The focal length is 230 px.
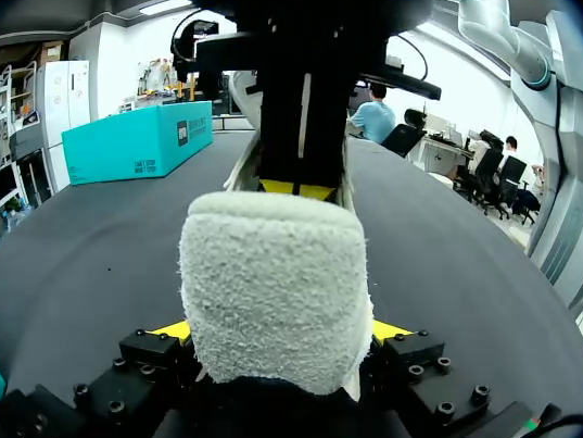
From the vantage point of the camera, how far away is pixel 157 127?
33.8 cm

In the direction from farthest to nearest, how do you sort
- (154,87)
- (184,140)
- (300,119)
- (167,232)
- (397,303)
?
(154,87)
(184,140)
(167,232)
(397,303)
(300,119)

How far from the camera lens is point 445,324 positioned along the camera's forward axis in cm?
14.3

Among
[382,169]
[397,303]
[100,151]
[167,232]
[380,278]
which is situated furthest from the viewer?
[382,169]

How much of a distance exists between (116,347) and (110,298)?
0.167ft

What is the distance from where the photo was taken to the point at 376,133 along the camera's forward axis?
2106 millimetres

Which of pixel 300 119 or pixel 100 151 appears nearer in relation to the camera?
pixel 300 119

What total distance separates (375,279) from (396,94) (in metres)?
3.445

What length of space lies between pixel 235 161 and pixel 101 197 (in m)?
0.292

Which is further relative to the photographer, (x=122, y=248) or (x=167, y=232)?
(x=167, y=232)

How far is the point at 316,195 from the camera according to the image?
0.414 ft

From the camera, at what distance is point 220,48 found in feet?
0.277

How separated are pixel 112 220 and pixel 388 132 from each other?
93.09 inches

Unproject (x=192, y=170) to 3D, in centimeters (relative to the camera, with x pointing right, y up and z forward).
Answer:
(-19.6, 10.0, 42.3)

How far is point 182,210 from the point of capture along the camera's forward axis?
275mm

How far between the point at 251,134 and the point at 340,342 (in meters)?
0.891

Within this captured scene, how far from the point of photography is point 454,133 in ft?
9.087

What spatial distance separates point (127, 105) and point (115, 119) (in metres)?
3.366

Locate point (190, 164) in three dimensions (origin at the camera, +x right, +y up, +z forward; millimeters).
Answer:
(-219, 121, 458)

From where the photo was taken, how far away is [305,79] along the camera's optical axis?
94 mm

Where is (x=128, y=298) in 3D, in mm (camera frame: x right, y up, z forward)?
(-130, -62, 142)

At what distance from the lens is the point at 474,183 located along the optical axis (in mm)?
2509

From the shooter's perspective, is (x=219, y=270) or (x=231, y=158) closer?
(x=219, y=270)
